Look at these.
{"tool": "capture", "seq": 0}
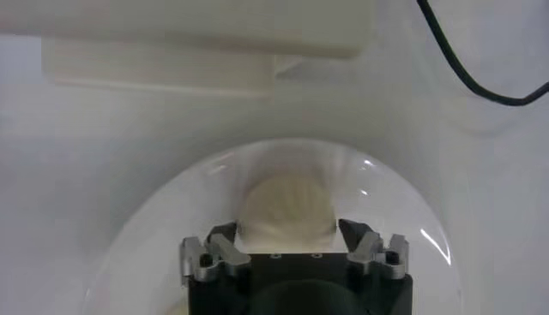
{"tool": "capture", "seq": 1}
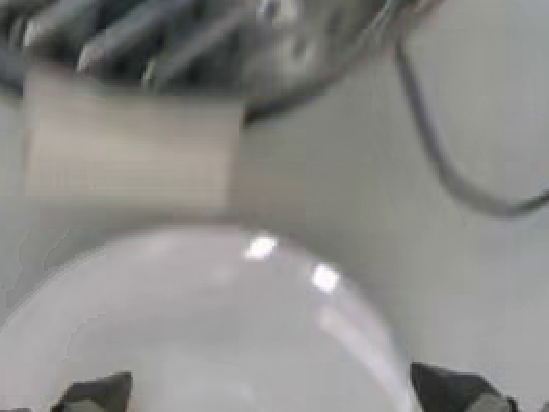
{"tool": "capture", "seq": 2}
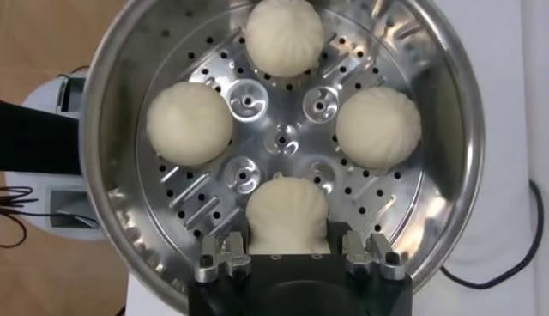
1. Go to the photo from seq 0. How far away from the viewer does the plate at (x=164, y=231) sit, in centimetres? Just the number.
21.2
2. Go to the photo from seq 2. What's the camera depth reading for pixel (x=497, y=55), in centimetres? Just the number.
44.2
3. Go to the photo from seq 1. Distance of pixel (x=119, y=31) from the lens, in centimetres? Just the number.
31.8
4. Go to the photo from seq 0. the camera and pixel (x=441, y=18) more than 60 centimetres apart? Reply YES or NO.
NO
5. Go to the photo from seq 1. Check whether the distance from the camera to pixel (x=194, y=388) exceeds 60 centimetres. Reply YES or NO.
NO
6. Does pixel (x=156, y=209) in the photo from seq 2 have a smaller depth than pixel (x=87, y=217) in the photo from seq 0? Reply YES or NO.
NO
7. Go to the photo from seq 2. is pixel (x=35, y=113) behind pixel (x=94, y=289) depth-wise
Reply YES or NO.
NO
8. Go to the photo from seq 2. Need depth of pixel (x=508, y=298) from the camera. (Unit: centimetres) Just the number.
40.3
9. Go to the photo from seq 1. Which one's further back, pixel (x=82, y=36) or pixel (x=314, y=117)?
pixel (x=314, y=117)
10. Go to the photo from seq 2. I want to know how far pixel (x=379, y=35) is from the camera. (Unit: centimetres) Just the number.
26.4
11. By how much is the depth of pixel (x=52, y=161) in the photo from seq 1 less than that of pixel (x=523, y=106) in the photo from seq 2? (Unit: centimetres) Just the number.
17.2
